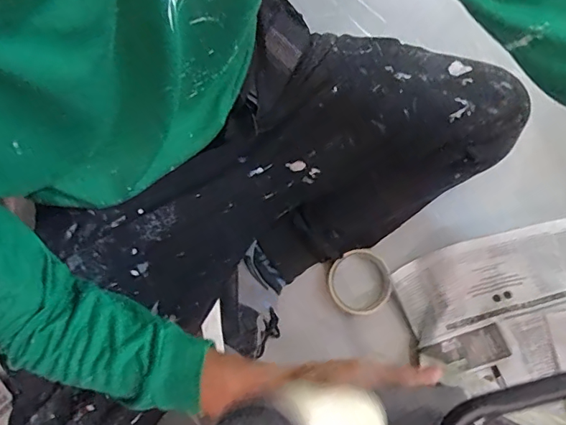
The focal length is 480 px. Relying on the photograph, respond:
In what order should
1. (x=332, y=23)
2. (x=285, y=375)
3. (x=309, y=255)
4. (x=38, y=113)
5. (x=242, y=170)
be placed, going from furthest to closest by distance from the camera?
(x=332, y=23) → (x=309, y=255) → (x=242, y=170) → (x=285, y=375) → (x=38, y=113)

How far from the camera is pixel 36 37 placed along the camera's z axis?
0.274 metres

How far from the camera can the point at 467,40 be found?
745 mm

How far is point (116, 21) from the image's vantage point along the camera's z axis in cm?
30.8

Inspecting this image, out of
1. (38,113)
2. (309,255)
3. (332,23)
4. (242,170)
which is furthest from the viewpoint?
(332,23)

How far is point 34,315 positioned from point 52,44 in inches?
8.84

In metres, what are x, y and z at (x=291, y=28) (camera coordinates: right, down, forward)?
(0.011, -0.224, 0.578)

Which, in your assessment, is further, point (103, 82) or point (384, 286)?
point (384, 286)

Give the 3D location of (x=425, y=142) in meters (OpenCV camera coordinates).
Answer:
(0.177, -0.087, 0.591)

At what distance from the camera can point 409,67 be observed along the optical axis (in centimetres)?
59.6

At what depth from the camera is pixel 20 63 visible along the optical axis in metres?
0.276

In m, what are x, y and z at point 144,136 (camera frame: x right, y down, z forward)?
(-0.132, -0.073, 0.452)

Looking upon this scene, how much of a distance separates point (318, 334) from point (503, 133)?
0.360 metres

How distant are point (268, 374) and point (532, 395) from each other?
0.196 metres

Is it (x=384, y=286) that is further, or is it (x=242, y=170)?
(x=384, y=286)

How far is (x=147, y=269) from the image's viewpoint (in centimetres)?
52.3

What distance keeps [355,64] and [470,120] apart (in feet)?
0.520

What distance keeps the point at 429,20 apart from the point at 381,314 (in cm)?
47.8

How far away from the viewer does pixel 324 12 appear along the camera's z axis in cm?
77.2

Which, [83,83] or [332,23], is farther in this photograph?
[332,23]

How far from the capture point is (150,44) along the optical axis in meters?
0.345

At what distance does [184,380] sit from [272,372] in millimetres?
74

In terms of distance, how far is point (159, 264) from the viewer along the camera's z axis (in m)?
0.530
